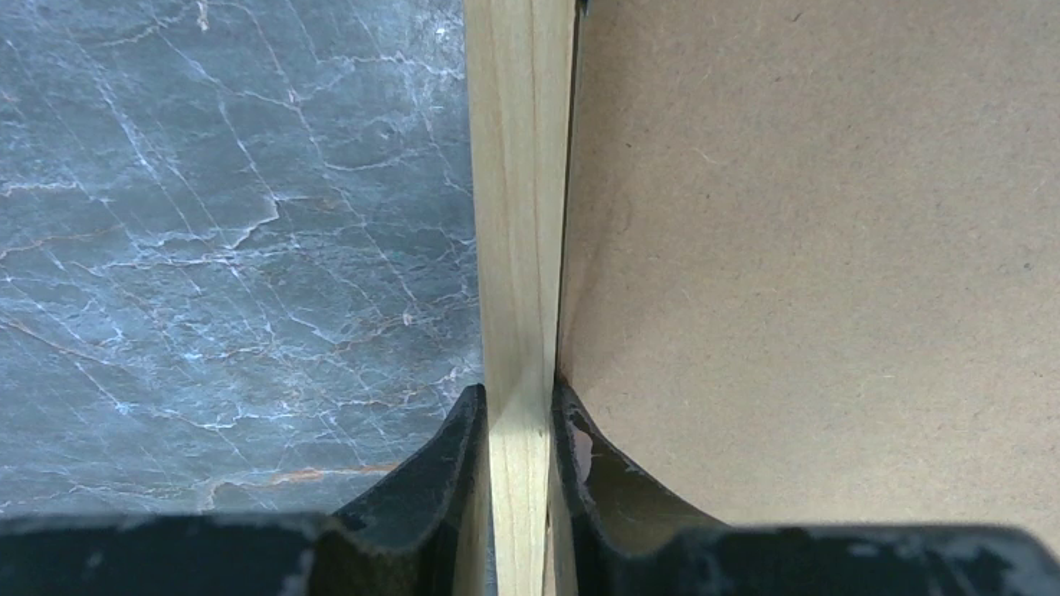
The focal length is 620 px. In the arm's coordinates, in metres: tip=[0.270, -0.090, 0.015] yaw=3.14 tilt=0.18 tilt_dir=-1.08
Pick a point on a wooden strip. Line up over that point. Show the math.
Wooden strip: pixel (495, 17)
Spot straight below the gripper: (521, 400)
Gap right in the image ≈ -0.002 m
Gap up in the image ≈ 0.087 m
Image right, in the arm's axes = (cos(yaw), sin(yaw)) = (cos(3.14), sin(3.14)) = (-1.000, 0.002)
Image up, in the arm's axes = (-sin(yaw), cos(yaw)) = (-0.002, -1.000)
Move = gap right · image right + gap up · image up = -0.002 · (-1.000, 0.002) + 0.087 · (-0.002, -1.000) = (0.002, -0.087) m
New position = tip + move = (0.270, -0.090) + (0.002, -0.087) = (0.272, -0.177) m
Distance to move = √(0.002² + (-0.087)²) = 0.087 m
Lined up before moving (within 0.02 m)? 0.087 ≥ 0.02, so no
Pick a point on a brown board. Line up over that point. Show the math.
Brown board: pixel (847, 281)
Spot straight below the gripper: (521, 400)
Gap right in the image ≈ 0.063 m
Gap up in the image ≈ 0.039 m
Image right, in the arm's axes = (cos(yaw), sin(yaw)) = (cos(3.14), sin(3.14)) = (-1.000, 0.002)
Image up, in the arm's axes = (-sin(yaw), cos(yaw)) = (-0.002, -1.000)
Move = gap right · image right + gap up · image up = 0.063 · (-1.000, 0.002) + 0.039 · (-0.002, -1.000) = (-0.063, -0.039) m
New position = tip + move = (0.270, -0.090) + (-0.063, -0.039) = (0.207, -0.129) m
Distance to move = √((-0.063)² + (-0.039)²) = 0.074 m
Lined up before moving (within 0.02 m)? 0.074 ≥ 0.02, so no
